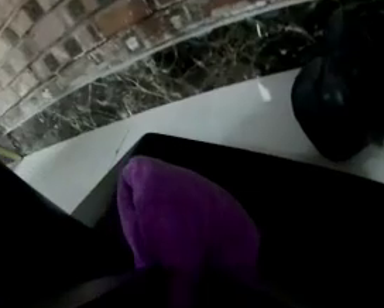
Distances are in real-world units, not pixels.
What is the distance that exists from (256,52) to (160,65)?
187mm

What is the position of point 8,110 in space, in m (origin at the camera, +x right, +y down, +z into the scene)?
(-0.604, -0.151, 0.569)

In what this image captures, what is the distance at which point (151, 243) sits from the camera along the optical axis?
100mm

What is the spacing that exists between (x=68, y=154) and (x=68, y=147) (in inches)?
1.86

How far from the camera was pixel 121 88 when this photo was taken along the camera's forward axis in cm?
46.0

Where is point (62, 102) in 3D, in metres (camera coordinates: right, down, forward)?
(-0.345, -0.142, 0.513)

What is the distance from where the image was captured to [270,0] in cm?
30.6

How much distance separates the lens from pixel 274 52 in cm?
36.0

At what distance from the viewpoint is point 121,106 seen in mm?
496

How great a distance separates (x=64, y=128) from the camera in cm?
57.4

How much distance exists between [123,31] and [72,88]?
0.206 meters

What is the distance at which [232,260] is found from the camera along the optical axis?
106 millimetres

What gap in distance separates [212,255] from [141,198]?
0.047 meters

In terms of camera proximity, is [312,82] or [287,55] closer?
[312,82]

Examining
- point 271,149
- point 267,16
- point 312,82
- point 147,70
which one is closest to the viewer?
point 312,82

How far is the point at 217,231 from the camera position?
10.8 centimetres

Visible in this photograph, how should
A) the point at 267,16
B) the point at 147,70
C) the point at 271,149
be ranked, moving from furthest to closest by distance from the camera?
the point at 147,70 → the point at 267,16 → the point at 271,149

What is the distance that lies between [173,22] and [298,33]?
22.4 cm

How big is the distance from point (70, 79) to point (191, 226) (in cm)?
52.2

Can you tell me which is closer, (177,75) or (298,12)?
(298,12)

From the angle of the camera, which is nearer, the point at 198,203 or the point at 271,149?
the point at 198,203

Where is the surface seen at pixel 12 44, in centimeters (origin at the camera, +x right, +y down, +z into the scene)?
(-44.5, -28.1, 40.2)

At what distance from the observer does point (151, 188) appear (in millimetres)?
107
